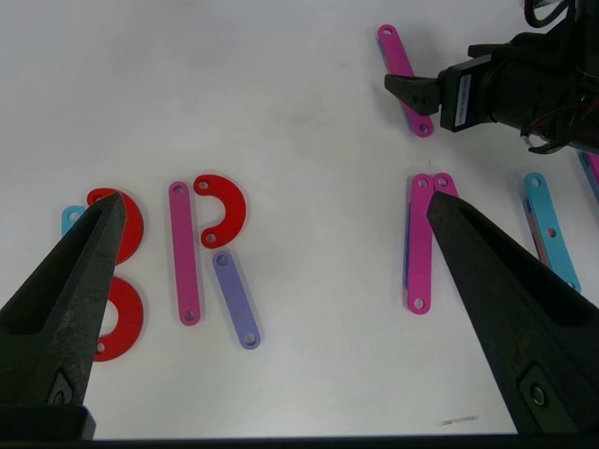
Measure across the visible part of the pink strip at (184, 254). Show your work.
Actual size ≈ 13.1 cm
Edges: (178, 181), (190, 325)
Apparent size = √((190 - 178)² + (325 - 181)²) = 144 px
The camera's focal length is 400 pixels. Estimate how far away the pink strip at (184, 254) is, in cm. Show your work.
Distance from the camera = focal length × actual size / apparent size = 400 × 13.1 / 144 = 36.4 cm
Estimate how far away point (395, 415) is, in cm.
33.2
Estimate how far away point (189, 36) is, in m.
0.42
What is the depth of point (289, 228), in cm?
37.1
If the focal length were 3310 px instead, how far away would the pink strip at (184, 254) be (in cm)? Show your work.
Distance from the camera = focal length × actual size / apparent size = 3310 × 13.1 / 144 = 301.1 cm
